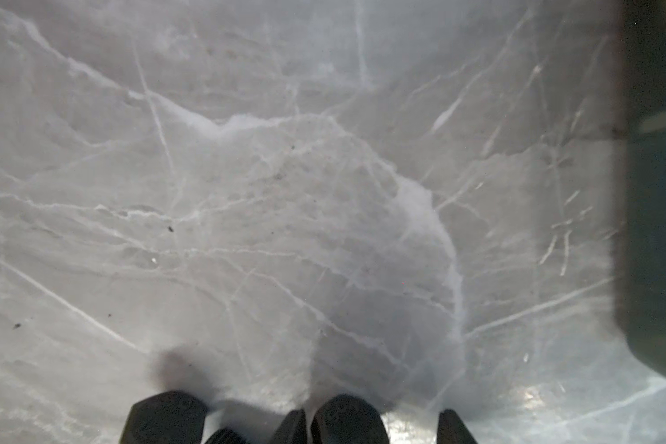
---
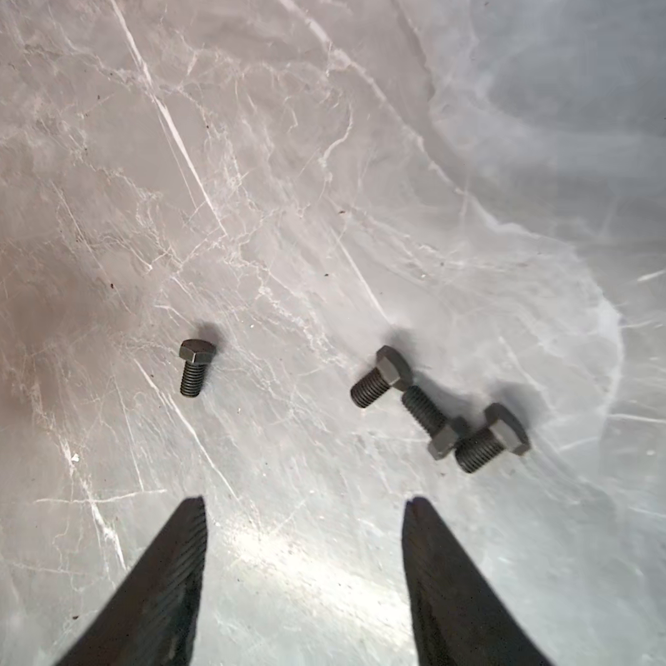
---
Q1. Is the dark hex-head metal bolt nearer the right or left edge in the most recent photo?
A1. right

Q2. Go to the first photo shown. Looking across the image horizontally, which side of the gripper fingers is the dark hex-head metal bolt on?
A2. left

